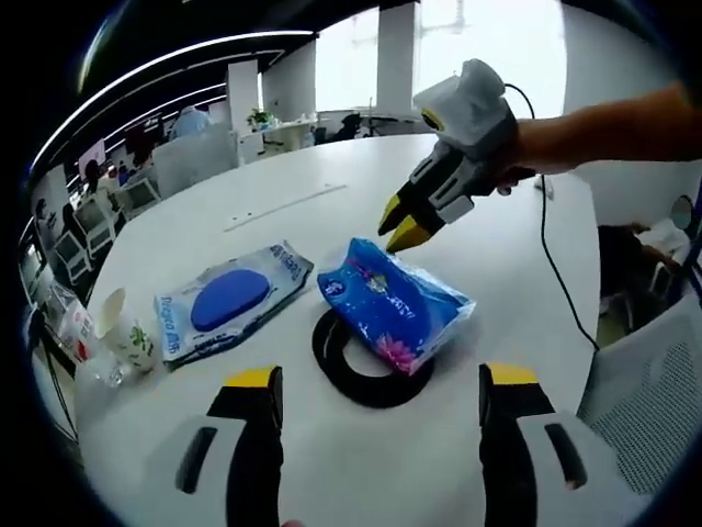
Operator: Compare the depth of point (338, 212) and point (370, 237); which is closer to the camera?
Robot: Point (370, 237)
Operator: camera-to-point (308, 105) minus camera-to-point (366, 144) in inches?
Robot: 101.1in
Operator: Looking at this photo, is point (289, 324) or point (384, 206) farther from where the picture was taken?
Robot: Point (384, 206)
Operator: I want to know how far point (465, 323) is from point (338, 212). Report lengths in inches.
Robot: 11.6in
